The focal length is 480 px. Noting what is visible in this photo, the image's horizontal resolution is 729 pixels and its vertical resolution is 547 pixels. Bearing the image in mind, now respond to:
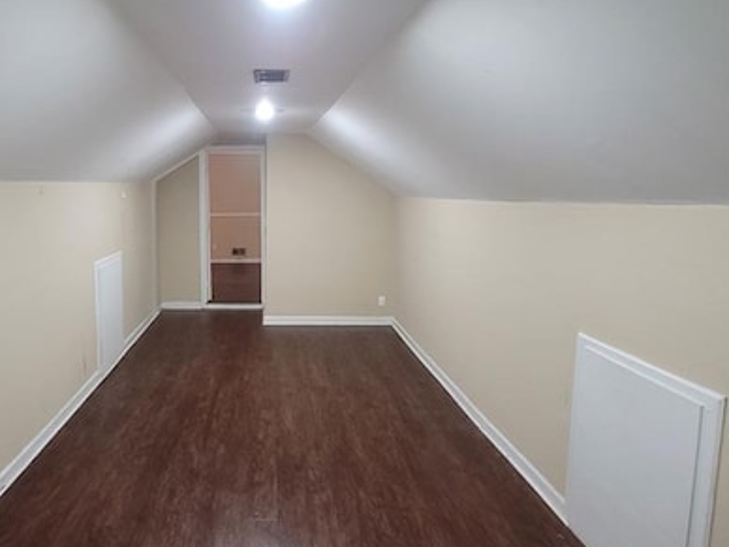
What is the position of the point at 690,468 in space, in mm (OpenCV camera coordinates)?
(1035, 635, 1870)

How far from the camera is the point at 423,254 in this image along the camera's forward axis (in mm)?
4713

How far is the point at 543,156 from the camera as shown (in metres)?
2.07

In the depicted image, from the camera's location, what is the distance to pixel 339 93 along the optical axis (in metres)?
2.84

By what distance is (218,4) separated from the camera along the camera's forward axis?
1.44 meters

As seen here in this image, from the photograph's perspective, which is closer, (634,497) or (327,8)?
(327,8)

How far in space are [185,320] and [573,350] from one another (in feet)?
14.9

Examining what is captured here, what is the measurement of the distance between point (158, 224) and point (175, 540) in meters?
4.62

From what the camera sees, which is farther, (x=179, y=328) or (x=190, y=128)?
(x=179, y=328)

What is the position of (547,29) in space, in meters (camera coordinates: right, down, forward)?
(0.46, -0.64, 1.34)

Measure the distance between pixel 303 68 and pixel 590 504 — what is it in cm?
234

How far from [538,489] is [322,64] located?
2.45m

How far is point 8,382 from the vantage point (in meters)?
2.32

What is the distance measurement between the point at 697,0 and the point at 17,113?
2033 mm

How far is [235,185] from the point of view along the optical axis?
879 cm

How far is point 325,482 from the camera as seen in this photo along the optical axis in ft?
9.02

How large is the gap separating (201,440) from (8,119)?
223cm

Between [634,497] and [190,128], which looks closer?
[634,497]

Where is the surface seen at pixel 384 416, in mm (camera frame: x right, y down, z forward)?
(100, 1020, 3624)

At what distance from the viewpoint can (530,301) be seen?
2.84 metres

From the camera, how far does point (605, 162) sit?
182cm

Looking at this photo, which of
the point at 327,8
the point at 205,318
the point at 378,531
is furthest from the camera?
the point at 205,318

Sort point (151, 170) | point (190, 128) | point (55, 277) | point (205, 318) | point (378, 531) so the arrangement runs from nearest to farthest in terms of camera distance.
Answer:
point (378, 531) → point (55, 277) → point (190, 128) → point (151, 170) → point (205, 318)
